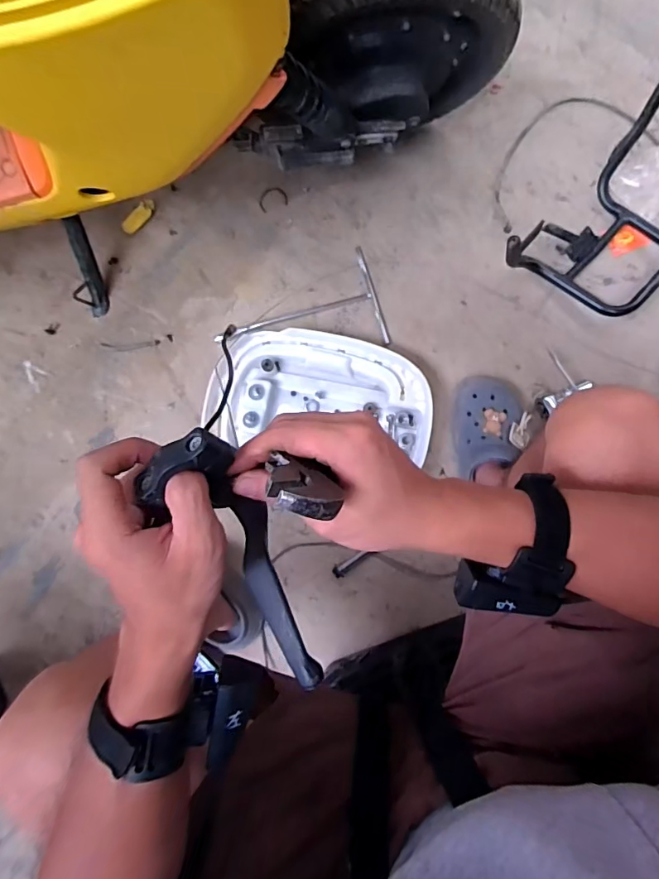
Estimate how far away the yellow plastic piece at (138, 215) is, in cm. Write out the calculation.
Edge pixels: (153, 201), (125, 233)
Actual span across the line of sight ≈ 7.6 cm
Apparent span = √((153 - 125)² + (233 - 201)²) = 43 px
Focal length ≈ 490 px
Depth = focal length · actual span / apparent span = 490 · 7.6 / 43 = 86.6 cm
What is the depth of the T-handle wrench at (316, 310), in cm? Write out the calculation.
Edge pixels: (230, 328), (390, 335)
Actual span across the line of sight ≈ 26.9 cm
Apparent span = √((390 - 230)² + (335 - 328)²) = 160 px
Depth = focal length · actual span / apparent span = 490 · 26.9 / 160 = 82.4 cm
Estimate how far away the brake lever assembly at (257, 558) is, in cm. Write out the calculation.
Edge pixels: (171, 443), (304, 688)
Actual span across the line of sight ≈ 16.3 cm
Apparent span = √((304 - 171)² + (688 - 443)²) = 279 px
Depth = focal length · actual span / apparent span = 490 · 16.3 / 279 = 28.6 cm
